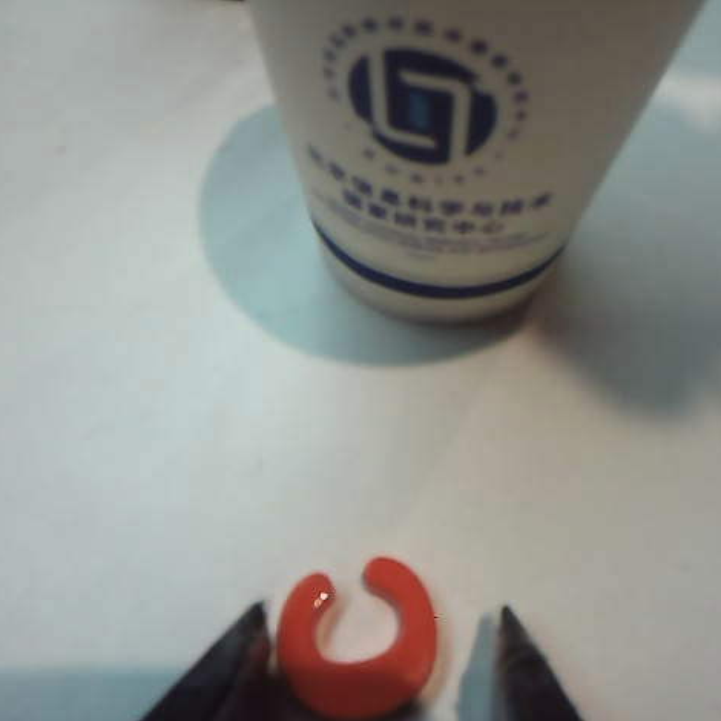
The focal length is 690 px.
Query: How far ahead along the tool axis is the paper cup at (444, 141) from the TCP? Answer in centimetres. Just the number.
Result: 2.4
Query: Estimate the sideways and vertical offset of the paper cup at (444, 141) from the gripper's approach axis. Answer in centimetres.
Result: right: 0.9 and up: 6.1
